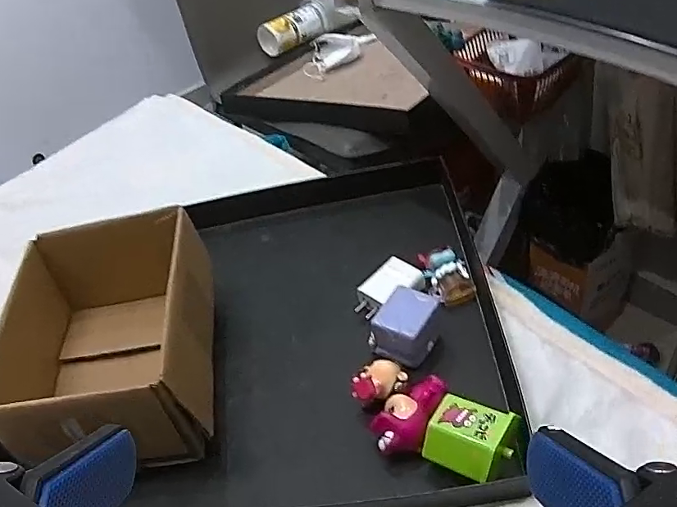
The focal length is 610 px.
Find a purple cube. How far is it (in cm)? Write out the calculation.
Location: (404, 335)
Edge pixels: (375, 314), (436, 337)
Span in pixels = √((436 − 375)² + (337 − 314)²) = 65 px
True span ≈ 5.0 cm
Distance from the camera = focal length × true span / span in pixels = 610 × 5.0 / 65 = 46.9 cm
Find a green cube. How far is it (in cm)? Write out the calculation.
Location: (473, 438)
Edge pixels: (461, 474), (483, 405)
Span in pixels = √((483 − 461)² + (474 − 405)²) = 72 px
True span ≈ 4.7 cm
Distance from the camera = focal length × true span / span in pixels = 610 × 4.7 / 72 = 39.8 cm
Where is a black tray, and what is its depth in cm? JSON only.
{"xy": [291, 457], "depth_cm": 43.2}
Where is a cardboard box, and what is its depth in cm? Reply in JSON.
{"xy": [104, 328], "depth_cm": 54.7}
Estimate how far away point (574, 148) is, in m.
0.926
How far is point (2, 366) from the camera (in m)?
0.424
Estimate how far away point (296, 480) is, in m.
0.417
